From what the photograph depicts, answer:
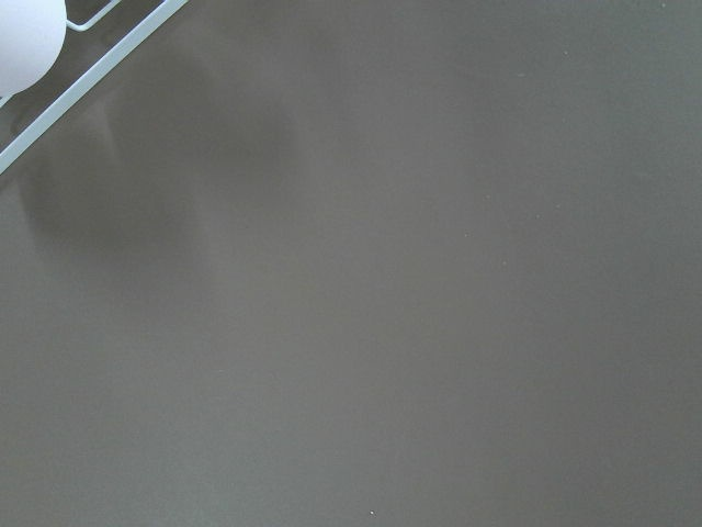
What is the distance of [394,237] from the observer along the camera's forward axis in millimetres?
333

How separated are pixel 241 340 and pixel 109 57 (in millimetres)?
203

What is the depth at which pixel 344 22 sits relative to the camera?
0.33m

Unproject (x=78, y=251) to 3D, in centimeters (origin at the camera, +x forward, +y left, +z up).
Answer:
(33.8, 18.1, 1.0)

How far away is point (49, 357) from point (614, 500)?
38.8 centimetres

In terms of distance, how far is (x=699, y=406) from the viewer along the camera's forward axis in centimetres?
33.2

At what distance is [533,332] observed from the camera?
1.092 ft

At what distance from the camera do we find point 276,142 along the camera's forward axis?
332mm

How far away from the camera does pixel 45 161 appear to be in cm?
33.6

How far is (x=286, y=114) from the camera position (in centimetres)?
33.1

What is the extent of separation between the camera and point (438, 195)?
33.1 centimetres

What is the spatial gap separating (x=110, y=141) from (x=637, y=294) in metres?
0.36

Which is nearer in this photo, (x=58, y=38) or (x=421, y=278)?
(x=58, y=38)

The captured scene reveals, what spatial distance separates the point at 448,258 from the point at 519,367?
0.280 feet

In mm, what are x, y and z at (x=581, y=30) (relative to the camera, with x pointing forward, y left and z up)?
(324, -147, 150)

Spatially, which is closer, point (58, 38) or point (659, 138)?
point (58, 38)

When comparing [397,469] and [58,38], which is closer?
[58,38]

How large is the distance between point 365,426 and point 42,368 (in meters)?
0.22

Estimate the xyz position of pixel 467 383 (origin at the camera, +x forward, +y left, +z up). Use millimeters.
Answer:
(335, -76, -77)

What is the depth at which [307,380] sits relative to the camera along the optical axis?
0.34m

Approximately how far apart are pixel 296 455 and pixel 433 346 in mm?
117
